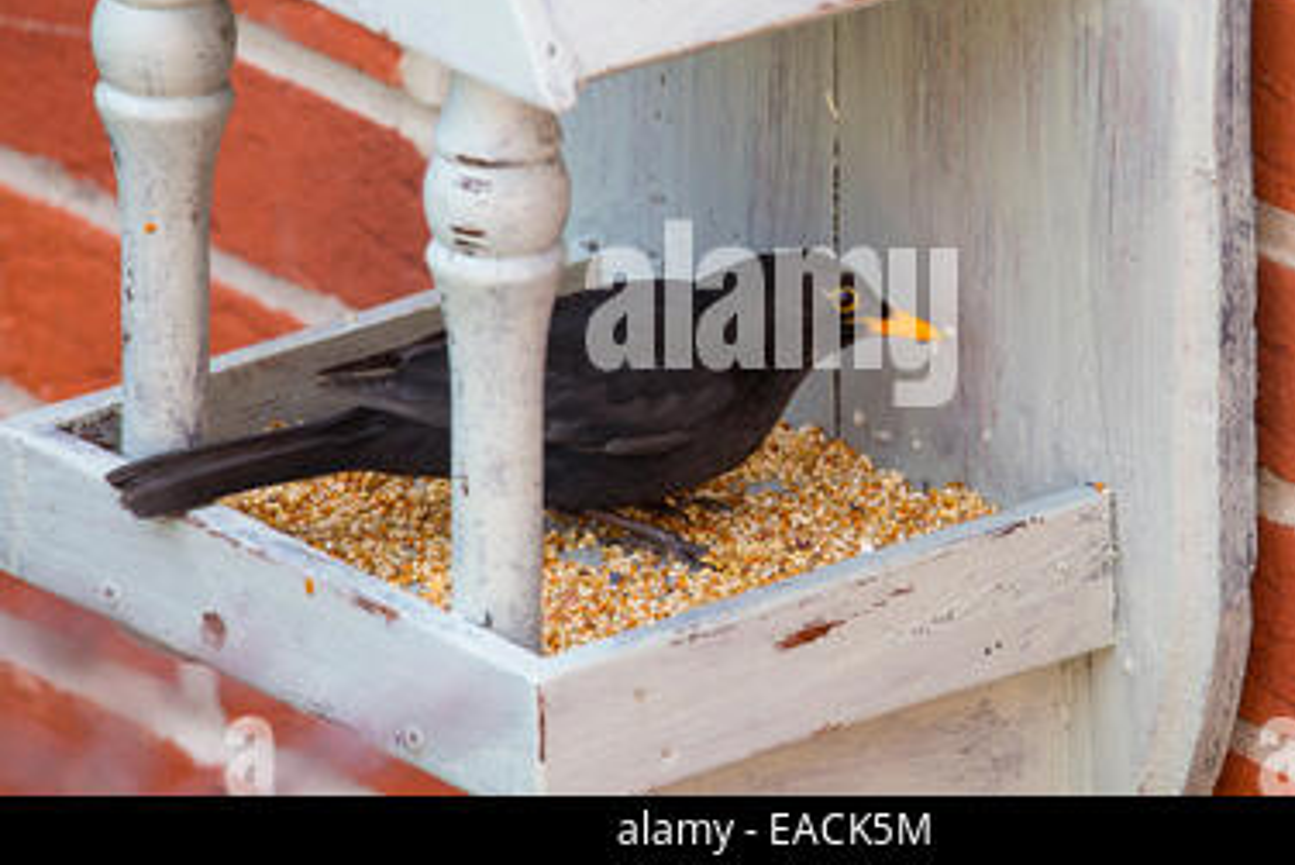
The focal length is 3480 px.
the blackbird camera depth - 101.8 centimeters
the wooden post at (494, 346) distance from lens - 89.1 centimeters
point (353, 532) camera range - 102.8 centimeters
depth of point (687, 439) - 102.6 centimeters
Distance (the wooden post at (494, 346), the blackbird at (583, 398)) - 12.9 centimeters
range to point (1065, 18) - 96.4 centimeters
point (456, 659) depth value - 91.3 centimeters
